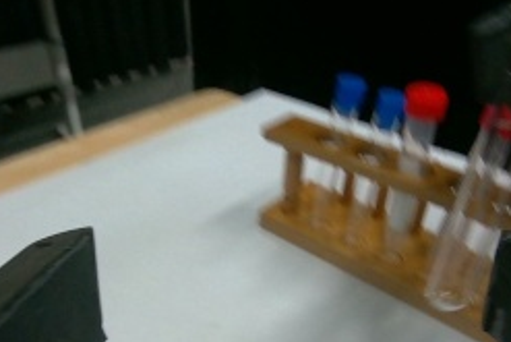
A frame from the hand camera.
How wide does the red cap at [425, 94] measure? Tell me briefly. Answer: Just about 2.1 cm.
